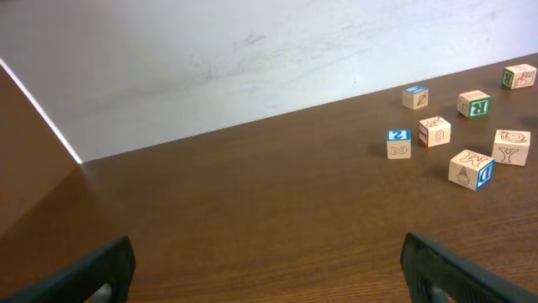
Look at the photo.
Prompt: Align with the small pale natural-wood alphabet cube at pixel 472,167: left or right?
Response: right

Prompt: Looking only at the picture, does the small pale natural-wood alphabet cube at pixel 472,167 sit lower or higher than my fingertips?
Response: higher

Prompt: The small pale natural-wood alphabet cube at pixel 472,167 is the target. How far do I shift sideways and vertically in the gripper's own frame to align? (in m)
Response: 0.220 right and 0.072 down

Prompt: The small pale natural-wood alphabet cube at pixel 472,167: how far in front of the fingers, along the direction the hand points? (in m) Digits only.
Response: 0.185

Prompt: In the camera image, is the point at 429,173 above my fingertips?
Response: yes

